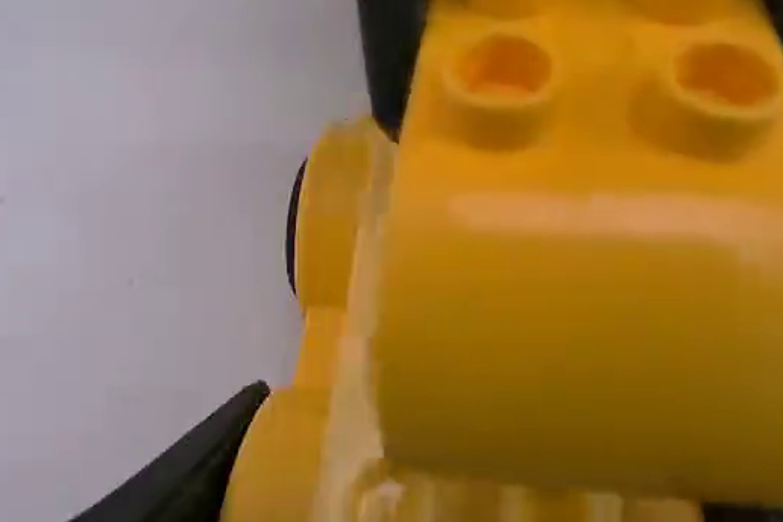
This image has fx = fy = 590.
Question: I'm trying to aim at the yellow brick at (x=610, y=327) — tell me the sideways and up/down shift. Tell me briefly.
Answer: I'd say 10 millimeters to the right and 47 millimeters up.

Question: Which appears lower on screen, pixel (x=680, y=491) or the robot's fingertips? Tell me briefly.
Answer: Pixel (x=680, y=491) is lower in the image.

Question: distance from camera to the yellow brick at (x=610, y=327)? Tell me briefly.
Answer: 40 millimeters or so.

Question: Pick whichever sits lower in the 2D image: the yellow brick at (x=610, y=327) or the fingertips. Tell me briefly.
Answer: The fingertips are lower in the 2D image.

